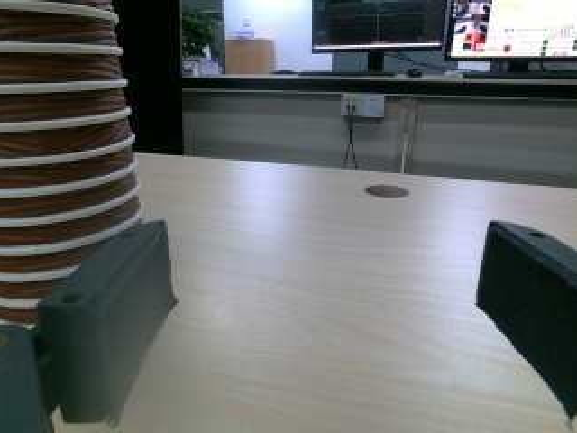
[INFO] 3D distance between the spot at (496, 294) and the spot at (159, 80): 156 centimeters
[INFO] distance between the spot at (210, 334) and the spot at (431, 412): 12 centimeters
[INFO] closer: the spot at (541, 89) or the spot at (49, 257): the spot at (49, 257)
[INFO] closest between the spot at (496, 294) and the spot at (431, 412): the spot at (496, 294)
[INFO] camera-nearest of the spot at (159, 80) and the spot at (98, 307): the spot at (98, 307)
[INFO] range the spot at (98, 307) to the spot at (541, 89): 153 centimeters
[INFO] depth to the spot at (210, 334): 21 centimeters
